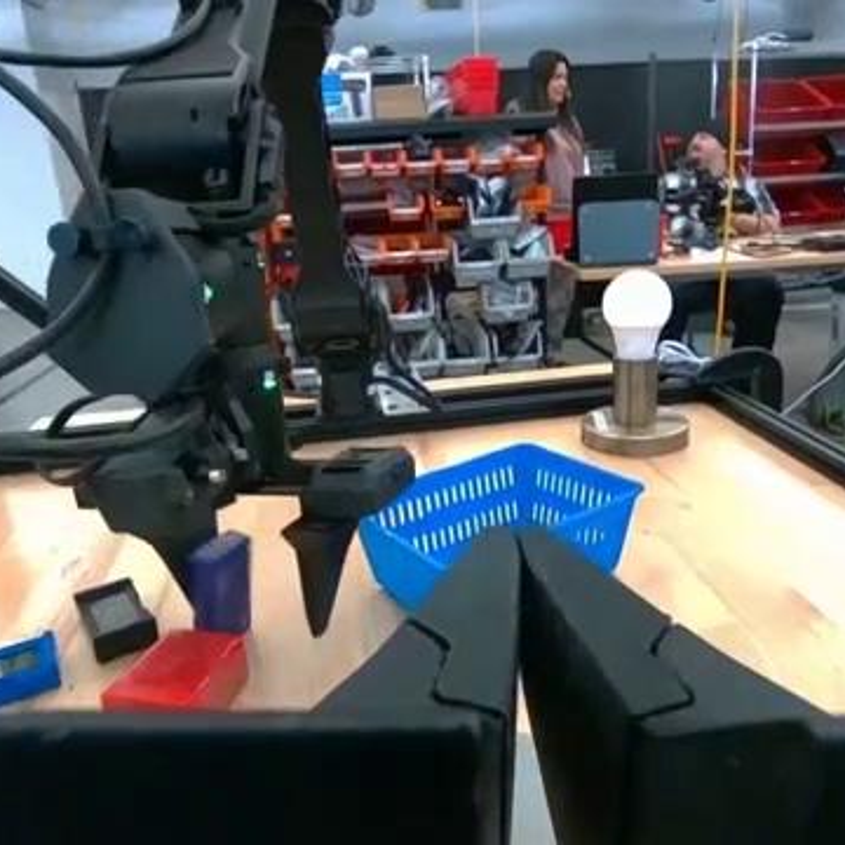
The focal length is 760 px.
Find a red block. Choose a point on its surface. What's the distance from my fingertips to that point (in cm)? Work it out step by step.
Where the fingertips would meet: at (511, 556), depth ≈ 10.9 cm
Red block: at (186, 677), depth ≈ 35.4 cm
Ahead = object depth - fingertip depth = 35.4 - 10.9 = 24.5 cm
Right of the fingertips ≈ -12.8 cm
Down from the fingertips ≈ 9.8 cm
Total distance = √(ahead² + right² + down²) = √(24.5² + (-12.8)² + 9.8²) = 29.3 cm
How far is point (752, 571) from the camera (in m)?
0.461
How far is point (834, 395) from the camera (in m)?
2.693
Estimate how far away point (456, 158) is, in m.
2.149
